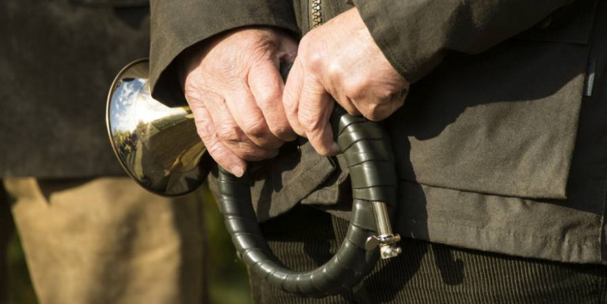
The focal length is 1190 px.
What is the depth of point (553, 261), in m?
0.812
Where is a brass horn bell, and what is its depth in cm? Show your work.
Position in the image: (153, 136)
Endpoints: (117, 75), (187, 191)
Size in pixels = √((187 − 117)² + (191 − 75)²) = 135 px
Actual size ≈ 11.3 cm
Depth = focal length × actual size ÷ size in pixels = 1190 × 11.3 ÷ 135 = 99.6 cm
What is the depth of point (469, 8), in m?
0.763
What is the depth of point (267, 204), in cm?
94.2
